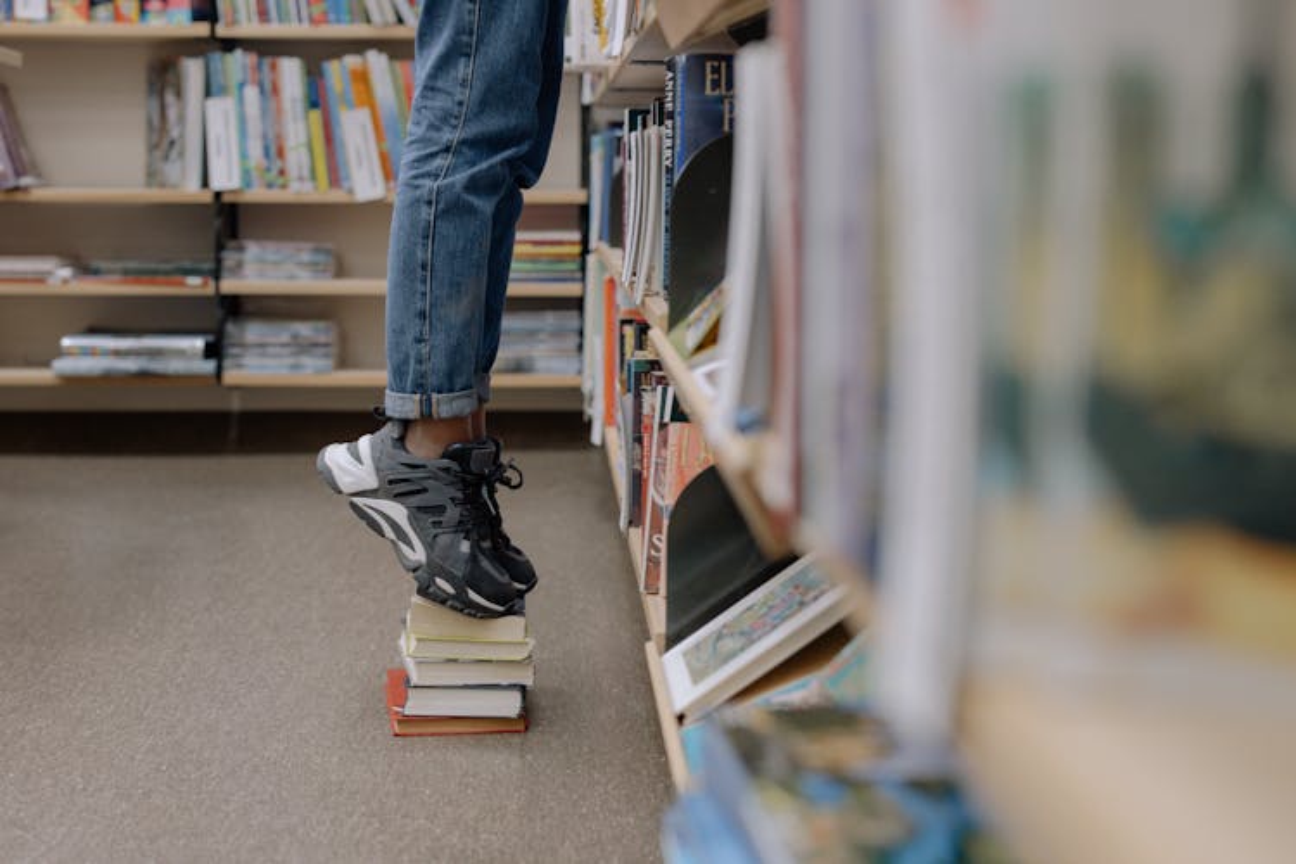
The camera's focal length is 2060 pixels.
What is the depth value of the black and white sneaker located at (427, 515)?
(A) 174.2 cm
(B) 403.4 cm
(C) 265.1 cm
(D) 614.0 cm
(C)
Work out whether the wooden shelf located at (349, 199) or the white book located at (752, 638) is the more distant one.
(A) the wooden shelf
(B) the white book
(A)
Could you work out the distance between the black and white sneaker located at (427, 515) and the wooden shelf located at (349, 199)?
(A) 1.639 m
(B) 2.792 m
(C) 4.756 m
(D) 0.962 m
(A)
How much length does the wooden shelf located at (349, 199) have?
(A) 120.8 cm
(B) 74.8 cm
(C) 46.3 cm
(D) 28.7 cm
(B)
